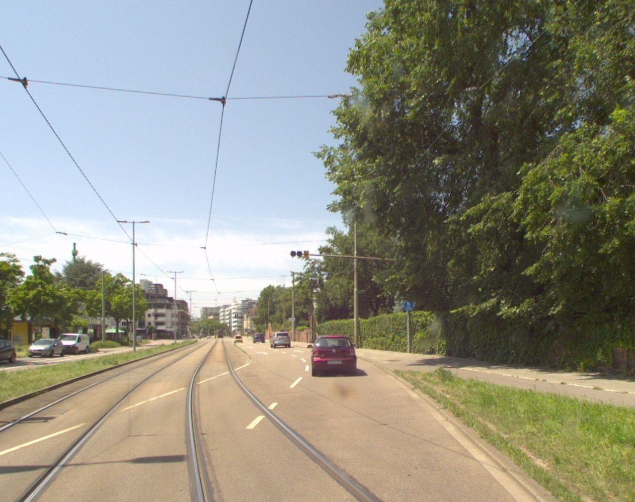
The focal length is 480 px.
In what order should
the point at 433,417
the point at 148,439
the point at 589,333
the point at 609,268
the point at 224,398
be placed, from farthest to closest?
the point at 589,333 → the point at 609,268 → the point at 224,398 → the point at 433,417 → the point at 148,439

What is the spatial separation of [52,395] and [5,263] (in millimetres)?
21077

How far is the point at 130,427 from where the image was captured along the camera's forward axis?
26.6ft

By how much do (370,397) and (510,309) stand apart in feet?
21.5

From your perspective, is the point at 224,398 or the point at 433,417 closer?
the point at 433,417

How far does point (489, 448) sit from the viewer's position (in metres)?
5.70

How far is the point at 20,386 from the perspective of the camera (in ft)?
43.5

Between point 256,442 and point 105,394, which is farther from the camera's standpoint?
point 105,394

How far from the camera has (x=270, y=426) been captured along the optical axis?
789cm

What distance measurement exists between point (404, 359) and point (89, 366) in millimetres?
15002

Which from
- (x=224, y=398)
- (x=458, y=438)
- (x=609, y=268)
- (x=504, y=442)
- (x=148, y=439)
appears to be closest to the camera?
(x=504, y=442)

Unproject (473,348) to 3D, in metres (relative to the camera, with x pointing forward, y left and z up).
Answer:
(20.38, -6.83, -4.20)

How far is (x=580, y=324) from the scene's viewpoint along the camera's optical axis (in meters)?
14.7

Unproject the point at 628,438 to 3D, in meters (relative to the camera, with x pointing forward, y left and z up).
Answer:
(5.45, -3.80, -2.24)

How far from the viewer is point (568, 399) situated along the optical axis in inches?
332

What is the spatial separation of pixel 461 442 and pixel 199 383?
11064 mm

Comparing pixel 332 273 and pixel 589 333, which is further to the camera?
pixel 332 273

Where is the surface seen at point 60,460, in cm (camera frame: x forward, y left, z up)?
(600, 331, -267)

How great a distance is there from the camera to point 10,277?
98.6 feet

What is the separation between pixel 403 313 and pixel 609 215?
18709 millimetres

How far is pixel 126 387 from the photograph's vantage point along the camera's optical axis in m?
14.7

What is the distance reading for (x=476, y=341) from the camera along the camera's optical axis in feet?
66.0

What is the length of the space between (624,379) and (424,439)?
843cm
